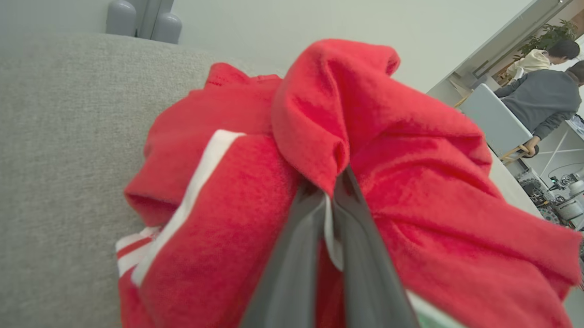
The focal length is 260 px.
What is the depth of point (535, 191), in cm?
216.9
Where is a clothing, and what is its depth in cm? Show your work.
Pixel: (540, 96)
Opposite edges: (523, 75), (564, 120)
Size in pixels = sqrt((564 - 523)^2 + (120 - 75)^2) = 61 px
Real size: about 49.3 cm
Depth = focal length * real size / size in pixels = 260 * 49.3 / 61 = 210.1 cm
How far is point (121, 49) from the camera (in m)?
0.21
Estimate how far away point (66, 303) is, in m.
0.11
